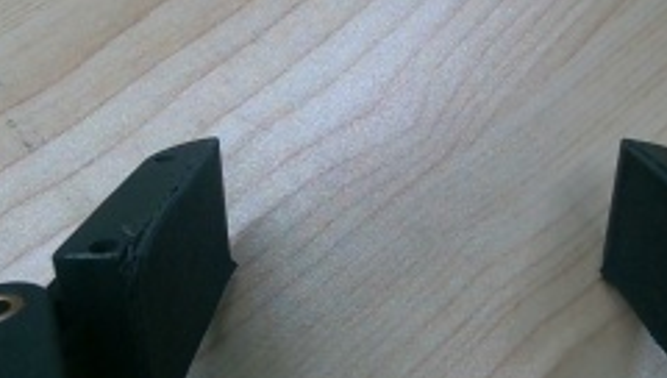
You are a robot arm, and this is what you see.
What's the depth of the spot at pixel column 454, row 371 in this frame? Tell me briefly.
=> The camera is 10.1 centimeters from the spot at pixel column 454, row 371.
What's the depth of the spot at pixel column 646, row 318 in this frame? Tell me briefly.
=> The camera is 8.9 centimeters from the spot at pixel column 646, row 318.
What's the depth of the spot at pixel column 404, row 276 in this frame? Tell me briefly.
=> The camera is 10.8 centimeters from the spot at pixel column 404, row 276.
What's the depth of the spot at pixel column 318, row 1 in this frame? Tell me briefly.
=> The camera is 13.6 centimeters from the spot at pixel column 318, row 1.
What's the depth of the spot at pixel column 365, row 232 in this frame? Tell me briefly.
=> The camera is 11.2 centimeters from the spot at pixel column 365, row 232.
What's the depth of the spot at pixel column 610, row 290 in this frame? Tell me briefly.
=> The camera is 10.1 centimeters from the spot at pixel column 610, row 290.
